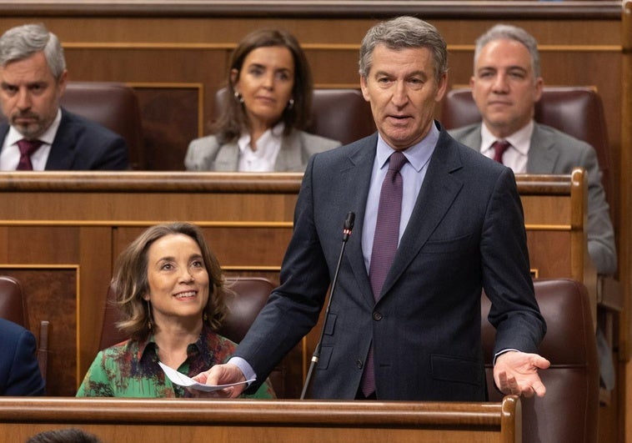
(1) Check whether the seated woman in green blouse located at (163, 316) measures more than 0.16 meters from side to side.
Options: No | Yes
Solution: Yes
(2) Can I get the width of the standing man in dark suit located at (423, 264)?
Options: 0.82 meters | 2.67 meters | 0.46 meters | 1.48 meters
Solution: 0.46 meters
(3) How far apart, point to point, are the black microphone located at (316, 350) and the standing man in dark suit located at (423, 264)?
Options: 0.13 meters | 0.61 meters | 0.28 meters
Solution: 0.28 meters
